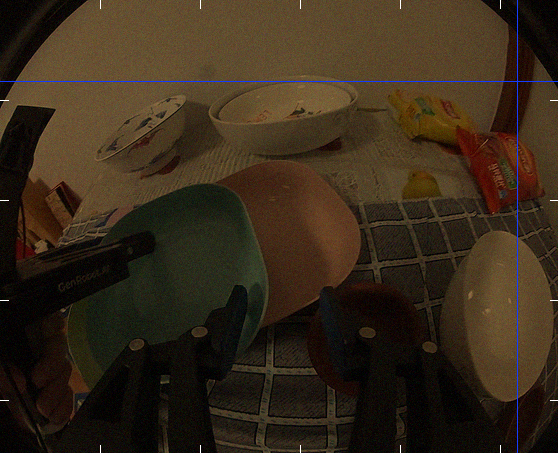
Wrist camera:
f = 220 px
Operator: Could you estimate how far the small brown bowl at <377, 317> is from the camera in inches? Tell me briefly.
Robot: Around 5.0 in.
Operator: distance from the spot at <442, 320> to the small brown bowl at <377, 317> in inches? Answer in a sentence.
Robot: The distance is about 1.9 in.
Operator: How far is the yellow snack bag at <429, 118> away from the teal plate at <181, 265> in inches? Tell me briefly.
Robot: Roughly 13.6 in.
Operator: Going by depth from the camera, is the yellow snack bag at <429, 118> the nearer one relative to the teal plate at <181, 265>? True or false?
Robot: false
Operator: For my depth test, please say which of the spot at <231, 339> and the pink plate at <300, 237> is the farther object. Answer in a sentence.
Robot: I think the pink plate at <300, 237>.
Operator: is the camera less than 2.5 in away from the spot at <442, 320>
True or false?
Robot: false
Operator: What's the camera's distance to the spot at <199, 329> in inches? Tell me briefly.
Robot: About 3.0 in.
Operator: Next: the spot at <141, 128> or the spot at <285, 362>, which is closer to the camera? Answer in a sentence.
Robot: That's the spot at <285, 362>.
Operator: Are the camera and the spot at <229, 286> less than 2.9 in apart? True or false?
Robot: false
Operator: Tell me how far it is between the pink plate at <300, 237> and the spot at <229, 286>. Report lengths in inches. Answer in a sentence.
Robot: My estimate is 2.9 in.
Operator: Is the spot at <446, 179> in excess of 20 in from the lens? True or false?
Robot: false
